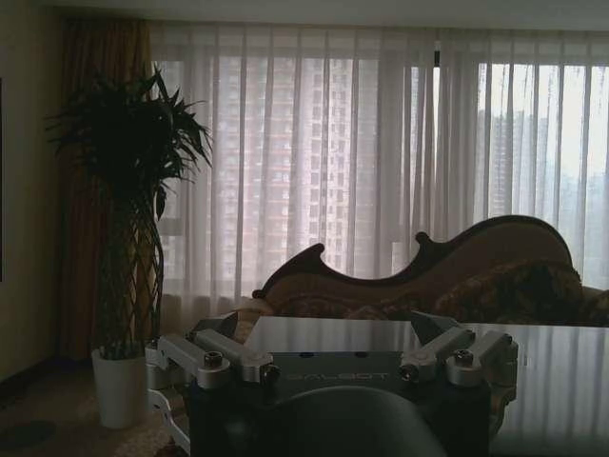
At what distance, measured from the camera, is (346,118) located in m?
2.549

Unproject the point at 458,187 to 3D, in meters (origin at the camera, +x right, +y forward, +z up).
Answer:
(1.053, 2.572, 0.317)

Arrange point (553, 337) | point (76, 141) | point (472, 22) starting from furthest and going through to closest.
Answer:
point (472, 22)
point (76, 141)
point (553, 337)

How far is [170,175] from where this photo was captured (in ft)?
6.327

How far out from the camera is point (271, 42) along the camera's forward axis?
254.0 centimetres

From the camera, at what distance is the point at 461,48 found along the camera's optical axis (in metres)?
2.561

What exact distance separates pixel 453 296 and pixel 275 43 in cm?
198.7

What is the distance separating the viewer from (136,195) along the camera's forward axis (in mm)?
1835

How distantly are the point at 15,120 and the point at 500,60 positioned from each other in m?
3.042

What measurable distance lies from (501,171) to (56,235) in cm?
299.5

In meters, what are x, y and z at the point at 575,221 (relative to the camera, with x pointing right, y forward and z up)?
(1.860, 2.558, 0.081)

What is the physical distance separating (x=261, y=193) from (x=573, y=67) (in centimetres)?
231.1

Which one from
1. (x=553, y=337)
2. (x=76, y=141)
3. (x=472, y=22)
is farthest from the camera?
(x=472, y=22)

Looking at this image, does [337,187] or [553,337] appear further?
[337,187]

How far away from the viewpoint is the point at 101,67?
2.321m

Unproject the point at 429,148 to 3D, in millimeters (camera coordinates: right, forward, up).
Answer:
(852, 2560, 582)

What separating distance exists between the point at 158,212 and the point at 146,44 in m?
1.206

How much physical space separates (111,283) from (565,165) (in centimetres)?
293.8

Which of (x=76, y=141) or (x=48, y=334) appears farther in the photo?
(x=48, y=334)

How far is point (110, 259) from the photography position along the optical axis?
185.9 cm

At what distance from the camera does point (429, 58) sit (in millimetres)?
2552

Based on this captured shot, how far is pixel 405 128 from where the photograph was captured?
2.552m

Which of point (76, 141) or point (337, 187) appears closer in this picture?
point (76, 141)
